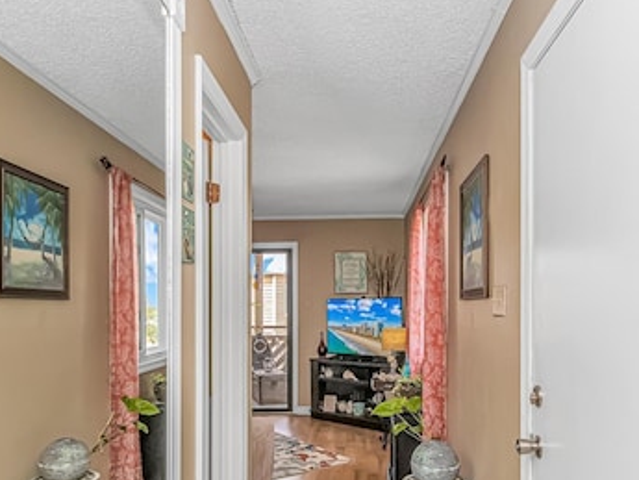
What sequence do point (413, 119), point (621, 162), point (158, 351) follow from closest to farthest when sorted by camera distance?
1. point (621, 162)
2. point (158, 351)
3. point (413, 119)

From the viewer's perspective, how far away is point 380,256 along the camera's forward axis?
7673mm

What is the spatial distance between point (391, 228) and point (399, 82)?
185 inches

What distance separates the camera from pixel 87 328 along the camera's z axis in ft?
3.70

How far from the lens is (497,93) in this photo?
2.37 m

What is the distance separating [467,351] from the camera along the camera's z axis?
292 centimetres

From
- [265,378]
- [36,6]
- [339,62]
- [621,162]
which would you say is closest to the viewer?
[36,6]

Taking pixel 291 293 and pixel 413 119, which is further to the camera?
pixel 291 293

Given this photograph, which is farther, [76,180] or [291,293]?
[291,293]

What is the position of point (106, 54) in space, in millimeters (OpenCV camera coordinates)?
(-439, -379, 1274)

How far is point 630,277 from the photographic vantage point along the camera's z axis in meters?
1.12

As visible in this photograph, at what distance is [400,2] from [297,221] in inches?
222

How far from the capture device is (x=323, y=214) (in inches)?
299

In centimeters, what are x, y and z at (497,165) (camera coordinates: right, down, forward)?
(71, -29, 235)

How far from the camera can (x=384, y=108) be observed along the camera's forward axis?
351cm

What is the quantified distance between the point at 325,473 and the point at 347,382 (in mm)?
2328

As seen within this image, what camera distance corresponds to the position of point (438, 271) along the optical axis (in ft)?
12.7

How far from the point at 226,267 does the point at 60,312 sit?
1.58m

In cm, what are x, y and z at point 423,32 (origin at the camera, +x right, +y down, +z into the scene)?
(44, -86, 253)

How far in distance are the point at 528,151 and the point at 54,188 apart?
1.41 meters

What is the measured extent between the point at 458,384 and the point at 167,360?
82.7 inches

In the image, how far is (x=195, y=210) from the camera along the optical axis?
188 cm

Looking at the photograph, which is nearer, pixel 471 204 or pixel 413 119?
pixel 471 204
